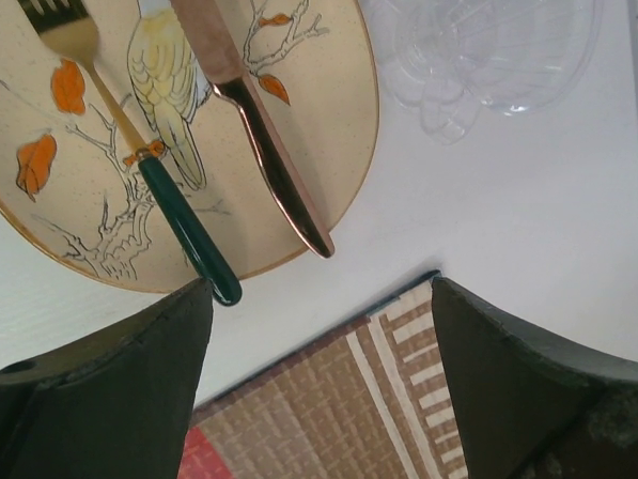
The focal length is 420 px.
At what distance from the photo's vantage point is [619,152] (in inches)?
14.20

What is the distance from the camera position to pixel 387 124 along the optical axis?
272 millimetres

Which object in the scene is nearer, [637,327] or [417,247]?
[417,247]

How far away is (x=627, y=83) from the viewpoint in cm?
35.0

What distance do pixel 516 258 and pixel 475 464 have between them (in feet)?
0.862

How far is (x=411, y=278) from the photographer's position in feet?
0.986

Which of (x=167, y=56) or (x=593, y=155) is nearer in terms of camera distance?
(x=167, y=56)

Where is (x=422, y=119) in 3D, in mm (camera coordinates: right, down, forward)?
(70, -82, 280)

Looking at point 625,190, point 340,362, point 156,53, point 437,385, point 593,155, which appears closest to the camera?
point 156,53

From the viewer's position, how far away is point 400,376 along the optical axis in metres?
0.312

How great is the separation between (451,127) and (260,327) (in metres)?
0.189

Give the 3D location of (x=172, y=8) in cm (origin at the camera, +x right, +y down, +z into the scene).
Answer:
(-7.3, -11.5, 20.6)

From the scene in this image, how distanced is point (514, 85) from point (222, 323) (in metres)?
0.268

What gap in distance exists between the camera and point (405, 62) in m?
0.267

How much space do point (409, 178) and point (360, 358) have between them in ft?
0.433

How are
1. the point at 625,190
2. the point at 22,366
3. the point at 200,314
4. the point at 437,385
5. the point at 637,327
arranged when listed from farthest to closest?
the point at 637,327 → the point at 625,190 → the point at 437,385 → the point at 200,314 → the point at 22,366

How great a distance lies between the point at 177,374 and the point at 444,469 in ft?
1.037

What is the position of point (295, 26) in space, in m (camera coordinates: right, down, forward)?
(-0.013, -0.118, 0.228)

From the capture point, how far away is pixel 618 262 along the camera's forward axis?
0.387 metres

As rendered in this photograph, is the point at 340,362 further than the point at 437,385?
No

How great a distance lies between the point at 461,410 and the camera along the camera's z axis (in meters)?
0.118

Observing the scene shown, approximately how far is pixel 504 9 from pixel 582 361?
0.296 metres

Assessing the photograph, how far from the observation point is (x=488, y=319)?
102 mm
